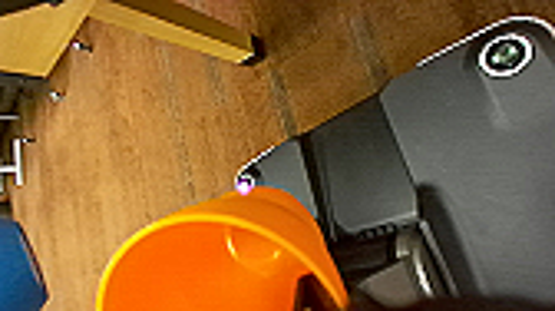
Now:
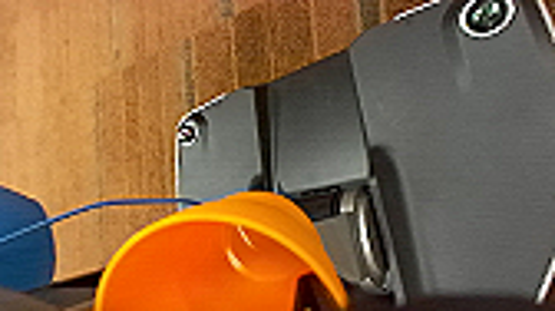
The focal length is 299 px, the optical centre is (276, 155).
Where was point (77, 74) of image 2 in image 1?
[138, 135]
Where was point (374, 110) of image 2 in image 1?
[414, 153]
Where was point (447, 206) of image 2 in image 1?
[501, 239]
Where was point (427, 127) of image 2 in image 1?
[468, 164]
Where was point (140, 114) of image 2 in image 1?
[196, 163]
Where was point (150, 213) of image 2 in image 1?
hidden
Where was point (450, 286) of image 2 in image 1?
out of view
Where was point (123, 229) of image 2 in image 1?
hidden
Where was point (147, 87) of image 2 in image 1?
[199, 139]
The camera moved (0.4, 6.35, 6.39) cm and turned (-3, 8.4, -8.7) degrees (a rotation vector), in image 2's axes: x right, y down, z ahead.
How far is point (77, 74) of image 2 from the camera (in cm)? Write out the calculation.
Match in image 1: (138, 135)
Lens distortion: small
Corrected for the turn = (138, 135) rotated by (3, -8.4, 8.7) degrees = (86, 91)
Parallax in y = 91 - 74 = 17 px
Pixels from centre = 91 - 155 = -64 px
Depth = (focal length * move down - pixels from centre * move ahead) / parallax = (299 * 6.35 - (-64) * 6.39) / 17 = (1898.65 - (-408.96)) / 17 = 2307.61 / 17 = 135.7 cm
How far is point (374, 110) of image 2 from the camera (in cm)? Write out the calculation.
Match in image 1: (414, 153)
Lens distortion: small
Corrected for the turn = (414, 153) rotated by (3, -8.4, 8.7) degrees = (364, 154)
Parallax in y = 154 - 110 = 44 px
Pixels from centre = 154 - 155 = -1 px
Depth = (focal length * move down - pixels from centre * move ahead) / parallax = (299 * 6.35 - (-1) * 6.39) / 44 = (1898.65 - (-6.39)) / 44 = 1905.04 / 44 = 43.3 cm
